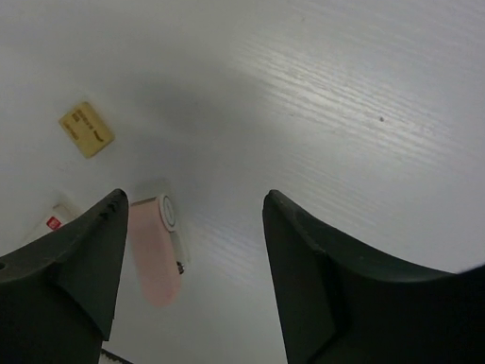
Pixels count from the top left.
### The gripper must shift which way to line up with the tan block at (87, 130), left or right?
Left

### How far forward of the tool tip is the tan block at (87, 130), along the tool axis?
86 mm

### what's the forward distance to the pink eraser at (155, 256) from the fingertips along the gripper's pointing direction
15 mm

